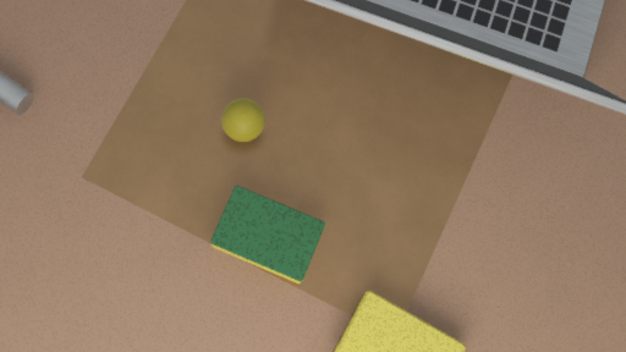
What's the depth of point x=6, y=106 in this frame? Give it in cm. 77.7 cm.
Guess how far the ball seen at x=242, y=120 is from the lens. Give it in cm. 76.9 cm.
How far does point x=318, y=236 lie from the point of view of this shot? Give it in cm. 76.7 cm.
